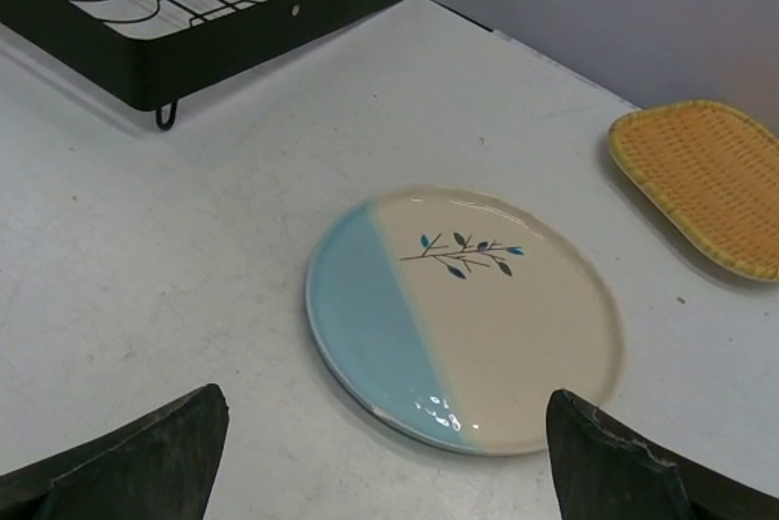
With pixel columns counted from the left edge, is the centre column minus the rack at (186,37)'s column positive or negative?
Positive
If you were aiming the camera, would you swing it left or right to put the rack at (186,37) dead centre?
Left
